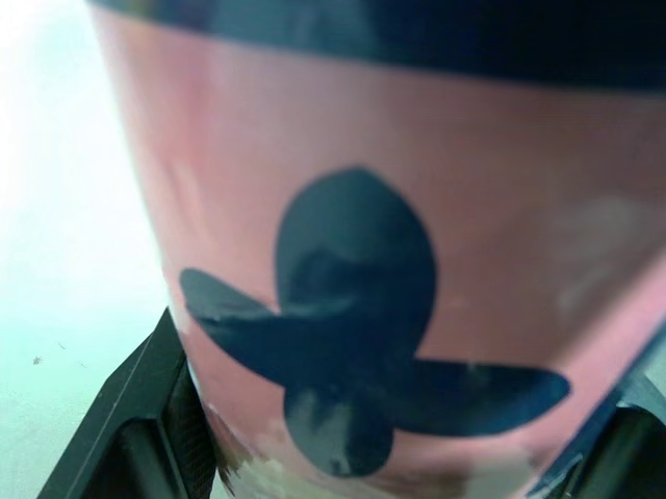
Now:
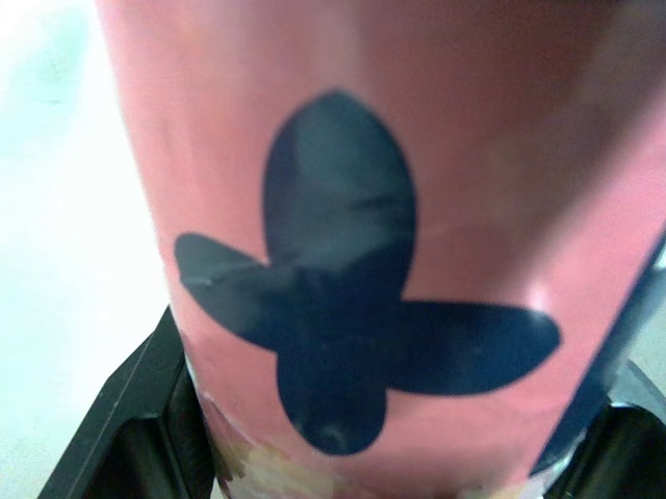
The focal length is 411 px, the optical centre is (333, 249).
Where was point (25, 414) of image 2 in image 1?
[73, 167]
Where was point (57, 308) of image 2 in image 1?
[104, 92]
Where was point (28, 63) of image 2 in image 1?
out of view
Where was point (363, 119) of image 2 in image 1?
moved
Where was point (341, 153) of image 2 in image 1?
moved
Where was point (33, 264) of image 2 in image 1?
[88, 53]
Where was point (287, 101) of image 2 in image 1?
moved
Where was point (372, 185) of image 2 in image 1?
moved
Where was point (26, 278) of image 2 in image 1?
[81, 63]
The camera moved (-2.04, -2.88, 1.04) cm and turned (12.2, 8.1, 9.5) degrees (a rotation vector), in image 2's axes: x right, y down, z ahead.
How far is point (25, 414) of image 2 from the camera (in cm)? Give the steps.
Same point in image 1: (73, 167)
Lens distortion: small
Without the rotation = (73, 167) rotated by (-12.2, -8.1, -9.5) degrees = (-18, 305)
Shift in y = 305 - 414 = -109 px
Pixels from centre = 305 - 249 = 56 px
Depth = (focal length · move down - pixels from centre · move ahead) / shift = (411 · (-2.88) - 56 · 1.04) / (-109) = (-1183.68 - 58.24) / (-109) = -1241.92 / (-109) = 11.4 cm
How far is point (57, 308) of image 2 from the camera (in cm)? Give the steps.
Same point in image 1: (104, 92)
Lens distortion: small
Without the rotation = (104, 92) rotated by (-12.2, -8.1, -9.5) degrees = (18, 221)
Shift in y = 221 - 308 = -87 px
Pixels from centre = 221 - 249 = -28 px
Depth = (focal length · move down - pixels from centre · move ahead) / shift = (411 · (-2.88) - (-28) · 1.04) / (-87) = (-1183.68 - (-29.12)) / (-87) = -1154.56 / (-87) = 13.3 cm
